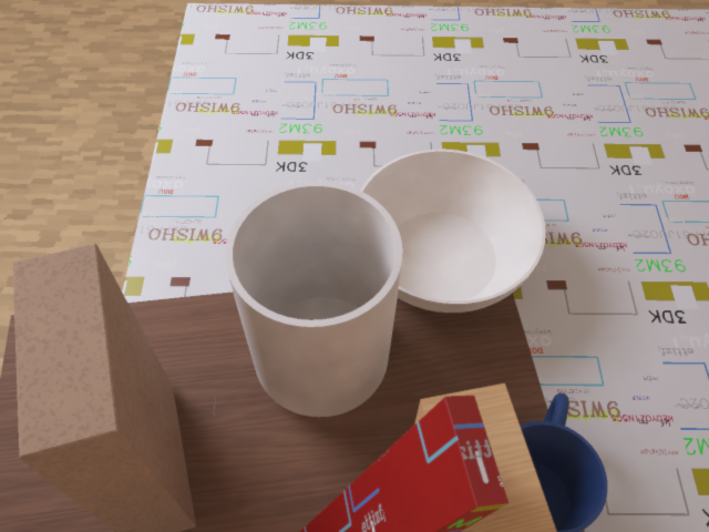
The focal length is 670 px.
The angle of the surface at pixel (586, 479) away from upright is 2°.
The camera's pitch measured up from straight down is 33°.
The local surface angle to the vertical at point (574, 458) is 2°.
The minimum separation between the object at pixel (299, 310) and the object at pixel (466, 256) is 6 mm.
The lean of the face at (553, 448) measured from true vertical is 3°.
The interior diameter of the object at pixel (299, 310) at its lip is 110 mm.
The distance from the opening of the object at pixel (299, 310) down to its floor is 155 mm.
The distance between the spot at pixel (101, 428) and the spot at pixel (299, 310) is 286 mm.
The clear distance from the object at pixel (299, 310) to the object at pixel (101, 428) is 69 mm.
